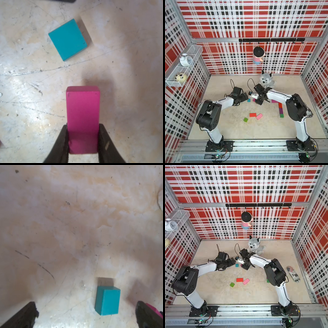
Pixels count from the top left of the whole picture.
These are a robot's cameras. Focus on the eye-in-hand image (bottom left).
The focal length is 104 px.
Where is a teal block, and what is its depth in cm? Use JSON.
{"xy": [107, 301], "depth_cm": 13.2}
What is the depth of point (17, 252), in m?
0.101
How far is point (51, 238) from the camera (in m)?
0.115
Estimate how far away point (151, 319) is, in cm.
7.4
